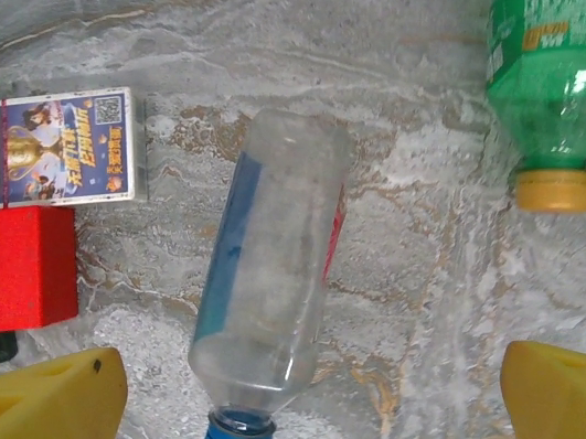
Suppose the image is cut down the middle and the two halves trade places. Would the barcode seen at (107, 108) then sit in the right-hand half?

yes

Asked which side of the barcode the blue-labelled bottle seen at (253, 357) is on, which answer would be a lie, left or right?

left

If a cover slid in from the right edge of the image, would the blue-labelled bottle seen at (253, 357) be hidden before or after the green bottle seen at (564, 73)?

after

If you slide a card upward over the picture from the bottom, which of the barcode or the blue-labelled bottle seen at (253, 357) disappears later?

the barcode

